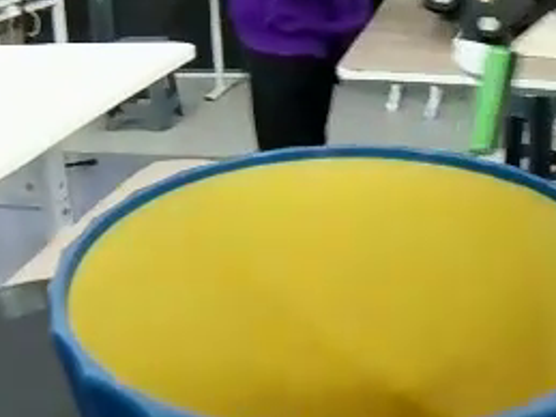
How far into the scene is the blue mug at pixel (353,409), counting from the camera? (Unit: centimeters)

Roughly 13.9 cm.

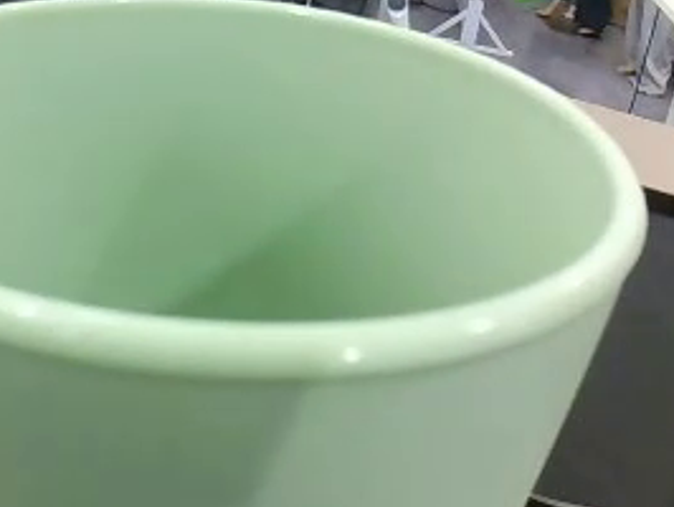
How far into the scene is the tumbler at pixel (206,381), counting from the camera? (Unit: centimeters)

Roughly 5.4 cm.

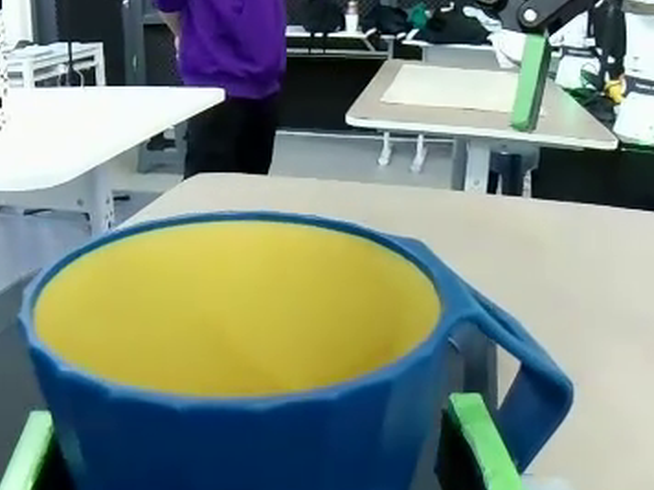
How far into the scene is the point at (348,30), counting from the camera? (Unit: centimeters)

Roughly 389.2 cm.

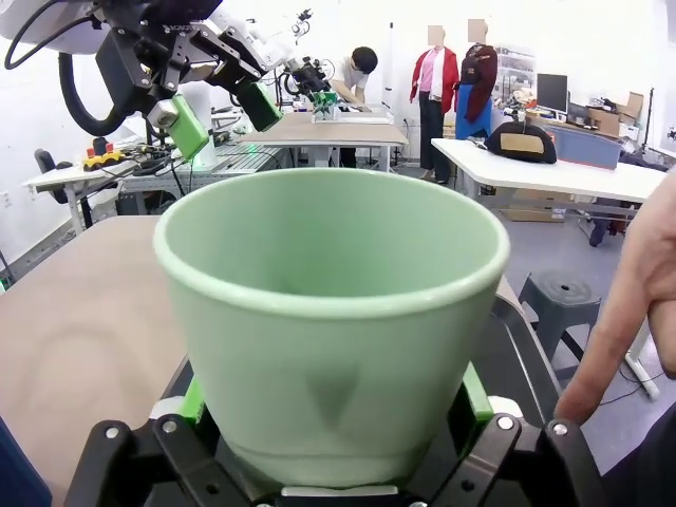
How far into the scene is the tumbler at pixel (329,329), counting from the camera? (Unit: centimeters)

Roughly 5.8 cm.

